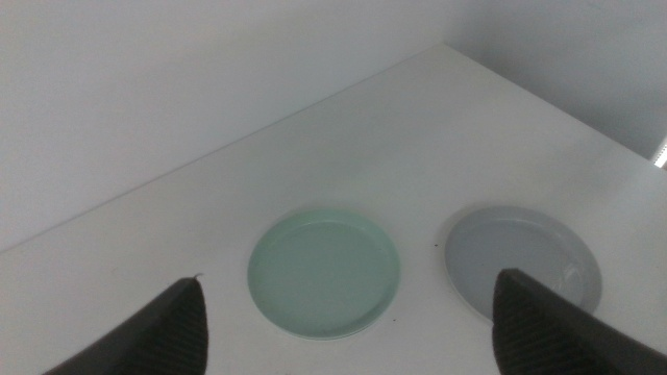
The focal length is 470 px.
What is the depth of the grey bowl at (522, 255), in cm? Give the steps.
Real size ≈ 18.2 cm
Edges: (445, 265), (592, 255)
Apparent size = √((592 − 445)² + (265 − 255)²) = 147 px
Distance = focal length × real size / apparent size = 470 × 18.2 / 147 = 58.2 cm
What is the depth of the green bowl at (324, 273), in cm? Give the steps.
Real size ≈ 18.8 cm
Edges: (247, 273), (399, 273)
Apparent size = 399 − 247 = 152 px
Distance = focal length × real size / apparent size = 470 × 18.8 / 152 = 58.1 cm
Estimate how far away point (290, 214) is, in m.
0.660
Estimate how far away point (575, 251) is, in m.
0.602
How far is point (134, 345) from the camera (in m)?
0.084
